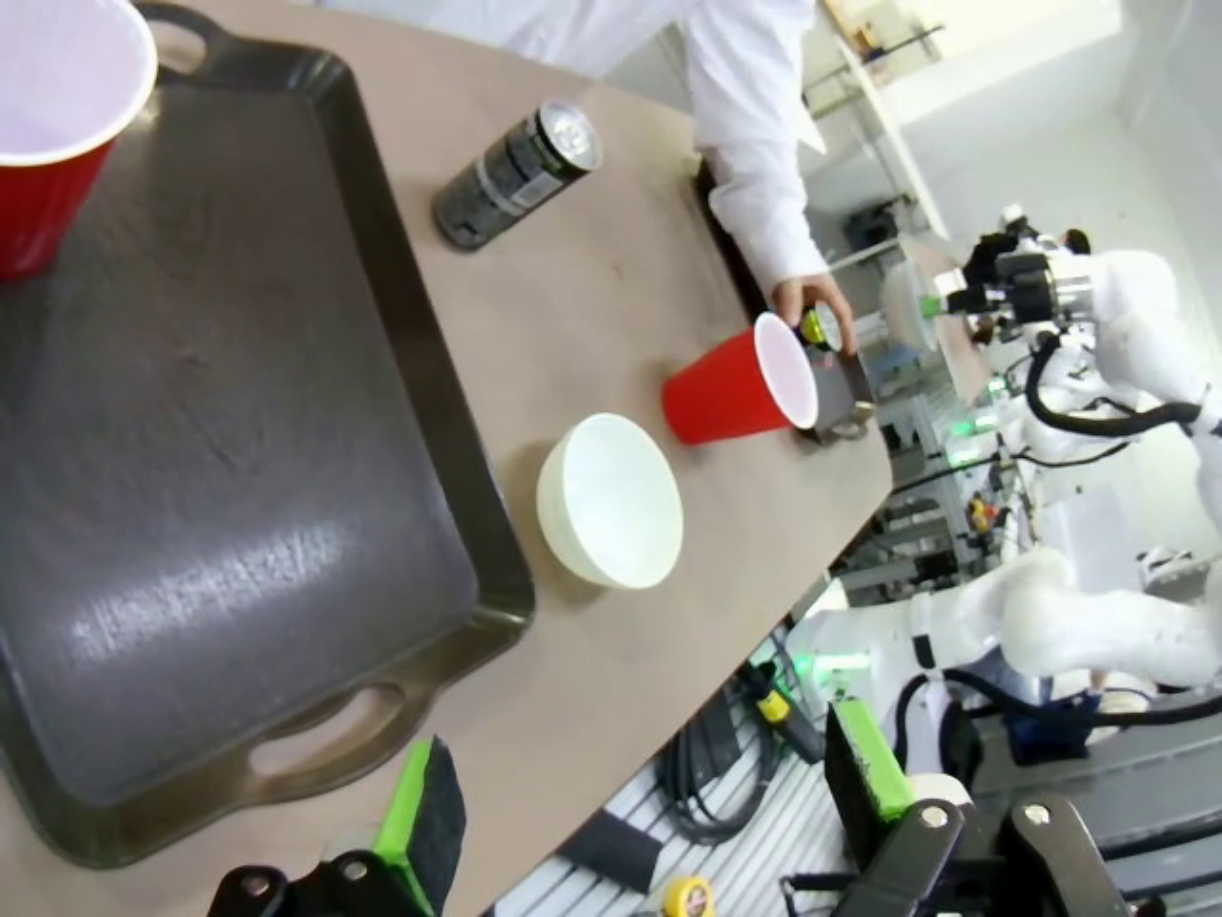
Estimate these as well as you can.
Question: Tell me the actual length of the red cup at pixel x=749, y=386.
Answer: approximately 5.0 in

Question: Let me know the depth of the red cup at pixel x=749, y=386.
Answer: approximately 20.6 in

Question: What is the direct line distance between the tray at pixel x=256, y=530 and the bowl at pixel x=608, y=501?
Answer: approximately 8.4 in

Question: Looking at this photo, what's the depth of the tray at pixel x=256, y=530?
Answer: approximately 11.4 in

